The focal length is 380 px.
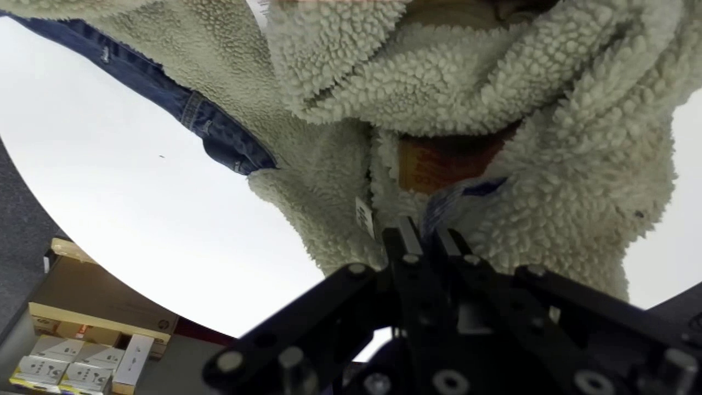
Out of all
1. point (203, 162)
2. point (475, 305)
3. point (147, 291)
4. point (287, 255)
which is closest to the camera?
point (475, 305)

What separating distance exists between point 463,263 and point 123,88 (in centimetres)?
49.3

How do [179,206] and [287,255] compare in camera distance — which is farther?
[287,255]

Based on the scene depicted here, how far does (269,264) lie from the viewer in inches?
28.68

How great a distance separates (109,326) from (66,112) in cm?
166.5

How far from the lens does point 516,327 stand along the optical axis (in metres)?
0.09

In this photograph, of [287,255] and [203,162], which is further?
[287,255]

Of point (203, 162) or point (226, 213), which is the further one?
point (226, 213)

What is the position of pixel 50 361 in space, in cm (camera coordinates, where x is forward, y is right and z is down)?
(165.7, -130.2, 72.7)

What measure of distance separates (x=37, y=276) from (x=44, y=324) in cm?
67.1

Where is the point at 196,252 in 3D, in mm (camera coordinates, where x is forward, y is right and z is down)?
(715, -284, 106)

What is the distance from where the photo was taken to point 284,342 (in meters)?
0.09

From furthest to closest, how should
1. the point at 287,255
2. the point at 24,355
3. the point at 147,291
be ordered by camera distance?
the point at 24,355, the point at 147,291, the point at 287,255

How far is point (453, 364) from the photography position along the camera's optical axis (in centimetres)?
7.7

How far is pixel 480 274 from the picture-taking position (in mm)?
118

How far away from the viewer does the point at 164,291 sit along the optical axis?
2.720 ft

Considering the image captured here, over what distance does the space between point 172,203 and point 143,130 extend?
0.476 feet

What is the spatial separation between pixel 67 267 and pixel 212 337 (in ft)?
2.88

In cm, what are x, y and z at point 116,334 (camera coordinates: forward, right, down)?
(182.1, -111.0, 66.7)

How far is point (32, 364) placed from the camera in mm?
1631

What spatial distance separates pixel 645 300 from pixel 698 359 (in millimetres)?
906

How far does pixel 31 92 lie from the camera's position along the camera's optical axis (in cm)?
48.0

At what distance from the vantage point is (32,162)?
568mm
